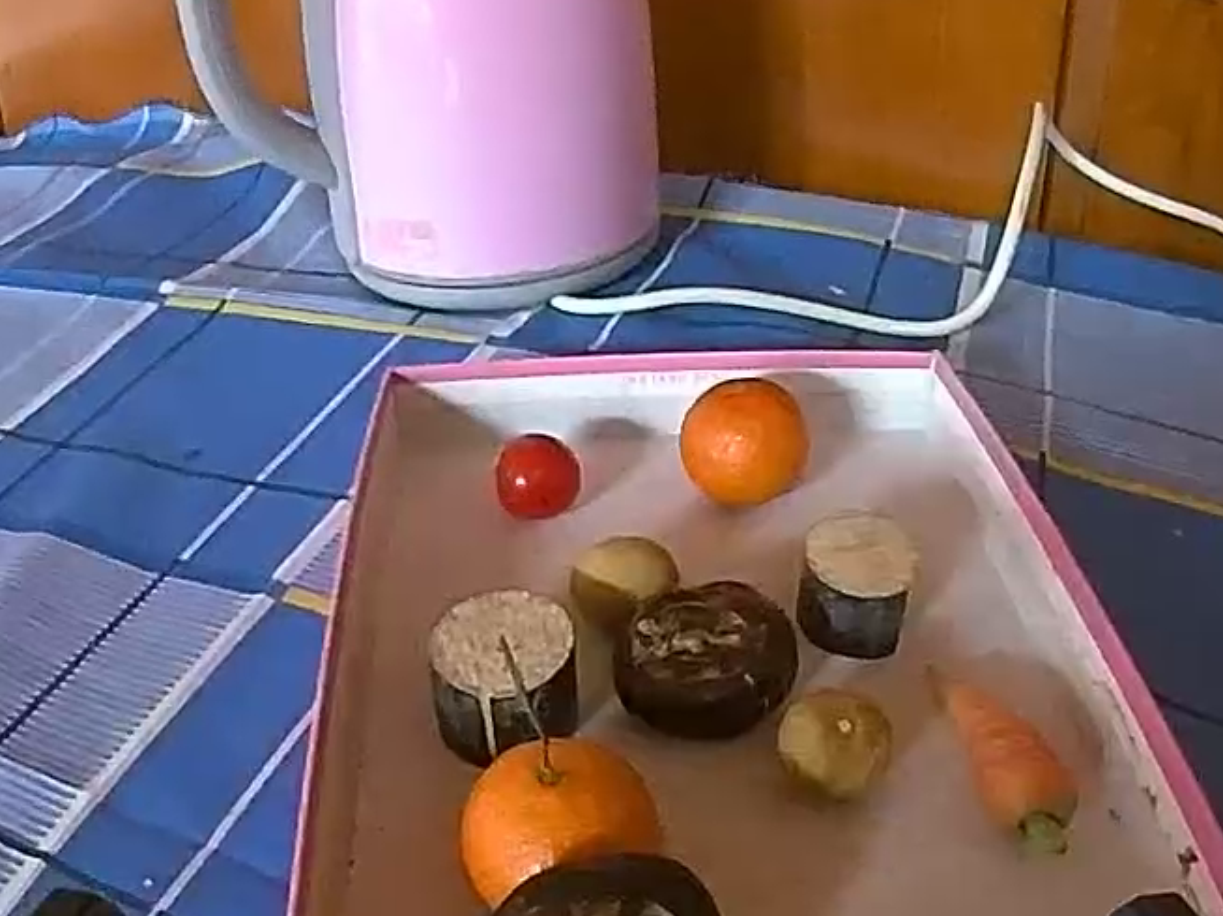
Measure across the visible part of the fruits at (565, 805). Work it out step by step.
True size ~ 4.0 cm
Endpoints: (457, 843), (644, 779)
Size in pixels = sqrt((644 - 457)**2 + (843 - 779)**2) = 198 px
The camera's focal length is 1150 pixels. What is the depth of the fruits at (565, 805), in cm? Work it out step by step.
Depth = focal length * true size / size in pixels = 1150 * 4.0 / 198 = 23.2 cm
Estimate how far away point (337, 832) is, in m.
0.244
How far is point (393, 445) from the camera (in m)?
0.367
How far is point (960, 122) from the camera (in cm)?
54.4
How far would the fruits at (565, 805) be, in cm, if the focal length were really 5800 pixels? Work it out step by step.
Depth = focal length * true size / size in pixels = 5800 * 4.0 / 198 = 117.2 cm
